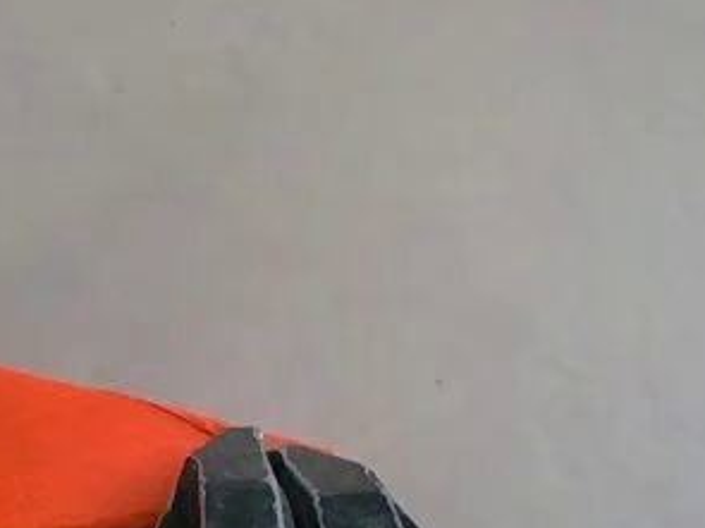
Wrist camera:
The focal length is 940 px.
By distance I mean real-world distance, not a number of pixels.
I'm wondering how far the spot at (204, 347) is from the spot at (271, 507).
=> 4.9 cm
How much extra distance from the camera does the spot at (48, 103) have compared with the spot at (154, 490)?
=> 5.7 cm
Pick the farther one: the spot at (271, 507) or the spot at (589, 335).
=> the spot at (589, 335)
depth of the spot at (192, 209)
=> 13.9 cm
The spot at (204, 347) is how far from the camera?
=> 12.1 cm
